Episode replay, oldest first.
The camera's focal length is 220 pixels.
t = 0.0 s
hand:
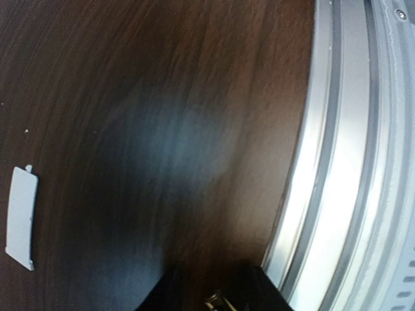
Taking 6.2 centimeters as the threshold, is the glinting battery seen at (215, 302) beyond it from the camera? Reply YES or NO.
YES
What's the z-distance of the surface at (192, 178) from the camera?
About 9.9 centimeters
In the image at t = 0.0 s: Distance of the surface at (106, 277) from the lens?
About 9.5 centimeters
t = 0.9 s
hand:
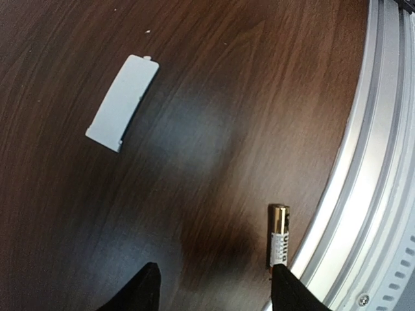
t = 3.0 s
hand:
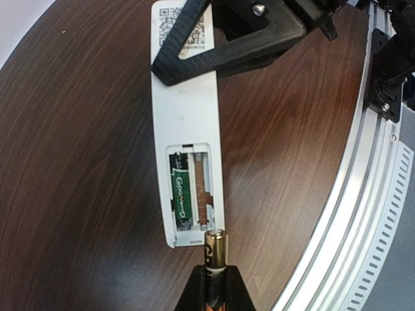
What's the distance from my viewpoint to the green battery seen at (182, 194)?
About 11.9 centimeters
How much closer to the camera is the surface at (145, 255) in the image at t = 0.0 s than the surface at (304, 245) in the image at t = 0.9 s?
2.9 centimeters
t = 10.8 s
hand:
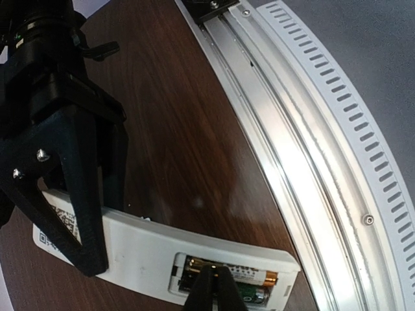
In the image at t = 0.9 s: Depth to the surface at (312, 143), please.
About 12.9 centimeters
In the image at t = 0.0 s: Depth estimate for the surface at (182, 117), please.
About 10.1 centimeters
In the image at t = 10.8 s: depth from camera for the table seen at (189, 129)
About 23.5 centimeters
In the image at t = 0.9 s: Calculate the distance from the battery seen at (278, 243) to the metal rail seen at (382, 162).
About 9.9 centimeters
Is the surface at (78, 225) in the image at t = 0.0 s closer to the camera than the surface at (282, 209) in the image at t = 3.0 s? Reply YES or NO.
YES
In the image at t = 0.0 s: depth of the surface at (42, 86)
About 10.4 centimeters
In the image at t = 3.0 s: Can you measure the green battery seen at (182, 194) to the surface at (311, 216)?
About 18.4 centimeters
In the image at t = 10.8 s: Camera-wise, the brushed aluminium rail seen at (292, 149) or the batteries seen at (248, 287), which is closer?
The batteries
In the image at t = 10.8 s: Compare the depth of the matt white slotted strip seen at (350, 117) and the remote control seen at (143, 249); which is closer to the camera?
The remote control
